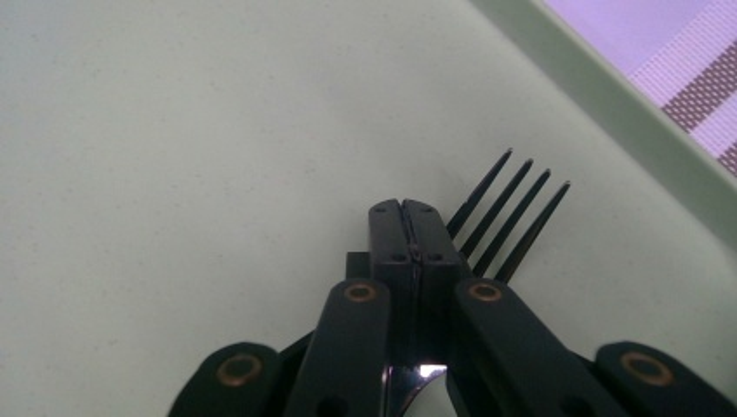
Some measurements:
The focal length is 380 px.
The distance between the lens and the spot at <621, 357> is 5.7cm.
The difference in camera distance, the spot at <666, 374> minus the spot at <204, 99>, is -7.3cm.
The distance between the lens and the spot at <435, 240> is 8.1cm.
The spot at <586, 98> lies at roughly 11.7cm from the camera.
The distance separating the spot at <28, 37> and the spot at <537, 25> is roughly 17.3cm.
